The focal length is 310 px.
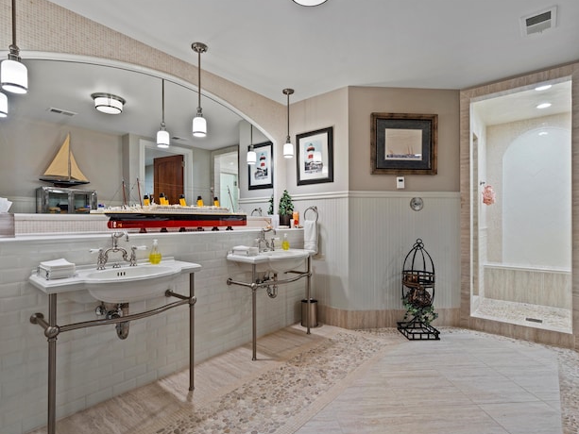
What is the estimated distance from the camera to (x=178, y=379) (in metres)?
2.15

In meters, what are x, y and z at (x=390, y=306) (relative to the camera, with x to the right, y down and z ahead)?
(1.06, 0.94, 3.23)

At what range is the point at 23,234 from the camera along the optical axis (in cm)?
182

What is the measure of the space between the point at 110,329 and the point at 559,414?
2748 mm

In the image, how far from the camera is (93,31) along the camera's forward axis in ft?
6.98

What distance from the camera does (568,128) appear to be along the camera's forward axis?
3.69 metres

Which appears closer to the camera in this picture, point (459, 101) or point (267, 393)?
point (267, 393)

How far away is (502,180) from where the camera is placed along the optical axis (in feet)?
13.5

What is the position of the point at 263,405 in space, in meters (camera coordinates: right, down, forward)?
(-0.16, 1.15, 1.86)

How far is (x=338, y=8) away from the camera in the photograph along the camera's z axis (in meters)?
2.02

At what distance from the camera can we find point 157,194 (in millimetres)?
2437

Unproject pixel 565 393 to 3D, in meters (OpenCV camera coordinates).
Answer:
(1.81, 1.17, 2.02)

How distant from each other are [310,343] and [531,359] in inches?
71.2

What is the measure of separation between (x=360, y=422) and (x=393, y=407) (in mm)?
275

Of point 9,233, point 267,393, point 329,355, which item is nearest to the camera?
point 9,233

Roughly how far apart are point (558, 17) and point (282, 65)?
78.1 inches

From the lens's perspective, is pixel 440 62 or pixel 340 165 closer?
pixel 440 62

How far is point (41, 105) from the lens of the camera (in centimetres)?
193

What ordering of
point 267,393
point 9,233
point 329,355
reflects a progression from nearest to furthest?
point 9,233 → point 267,393 → point 329,355

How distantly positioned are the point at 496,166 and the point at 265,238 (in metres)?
3.33

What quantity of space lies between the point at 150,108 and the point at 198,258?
1.27m

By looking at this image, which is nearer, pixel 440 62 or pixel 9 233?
pixel 9 233

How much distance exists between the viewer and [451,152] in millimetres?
3247
